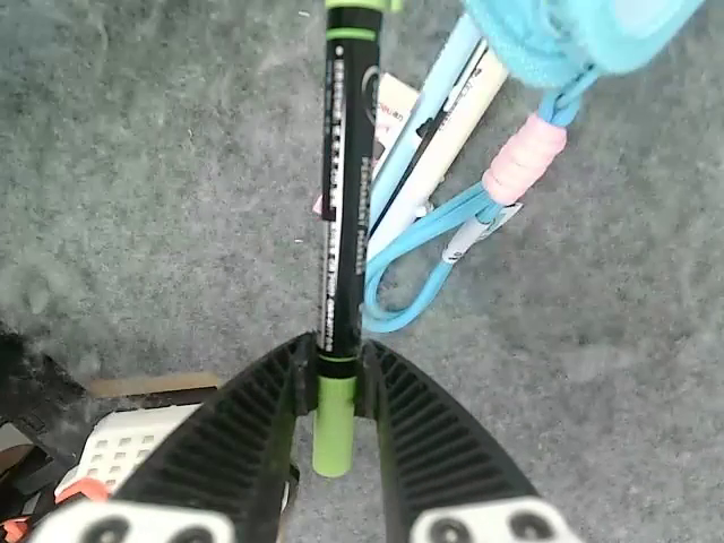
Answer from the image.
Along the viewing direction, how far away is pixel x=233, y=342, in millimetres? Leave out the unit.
244
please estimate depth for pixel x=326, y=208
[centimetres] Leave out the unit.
11.7
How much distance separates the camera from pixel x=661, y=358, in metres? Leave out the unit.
0.253
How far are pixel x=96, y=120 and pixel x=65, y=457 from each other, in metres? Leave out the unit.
0.165
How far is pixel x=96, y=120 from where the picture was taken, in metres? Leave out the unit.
0.208
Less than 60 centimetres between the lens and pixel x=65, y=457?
yes
